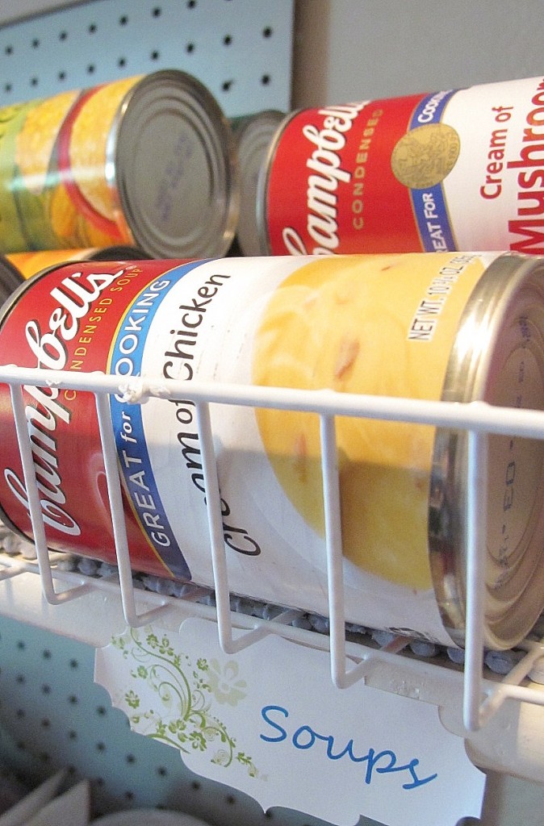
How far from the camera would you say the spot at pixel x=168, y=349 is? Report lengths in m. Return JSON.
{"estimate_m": 0.253}
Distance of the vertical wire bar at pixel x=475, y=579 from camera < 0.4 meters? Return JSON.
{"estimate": true}
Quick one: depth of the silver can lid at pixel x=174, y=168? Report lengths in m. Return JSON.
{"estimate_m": 0.377}
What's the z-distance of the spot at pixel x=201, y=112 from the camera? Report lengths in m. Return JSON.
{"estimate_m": 0.382}
